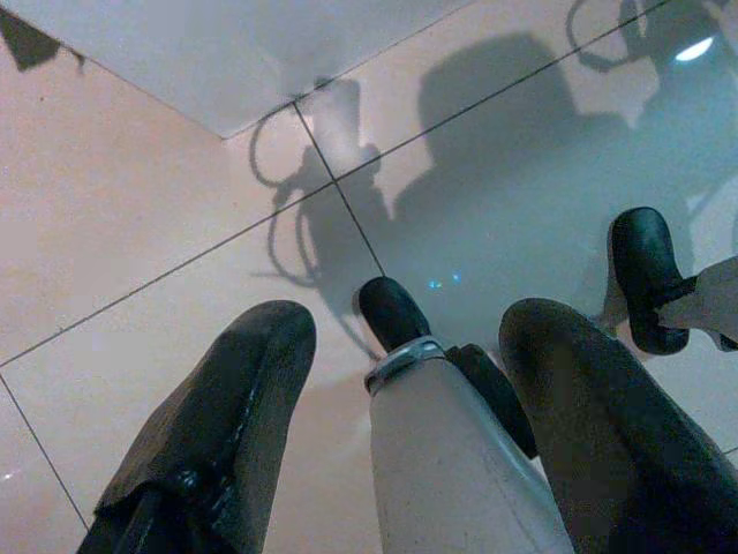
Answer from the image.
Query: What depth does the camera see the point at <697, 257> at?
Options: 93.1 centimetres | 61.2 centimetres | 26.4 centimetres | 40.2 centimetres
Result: 61.2 centimetres
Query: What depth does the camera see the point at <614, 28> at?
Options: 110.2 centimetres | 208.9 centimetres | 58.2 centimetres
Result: 58.2 centimetres
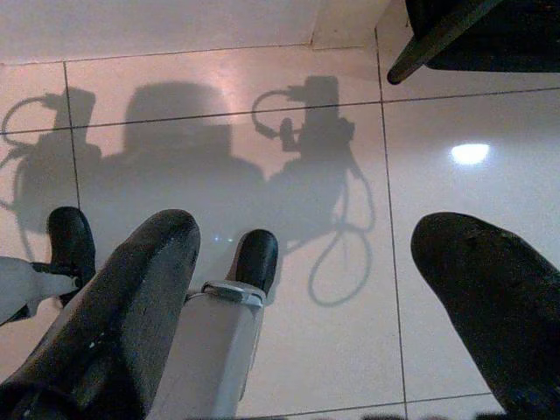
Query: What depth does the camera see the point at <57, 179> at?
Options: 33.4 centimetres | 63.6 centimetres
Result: 63.6 centimetres
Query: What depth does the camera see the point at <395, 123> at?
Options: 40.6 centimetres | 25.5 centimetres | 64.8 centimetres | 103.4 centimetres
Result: 64.8 centimetres
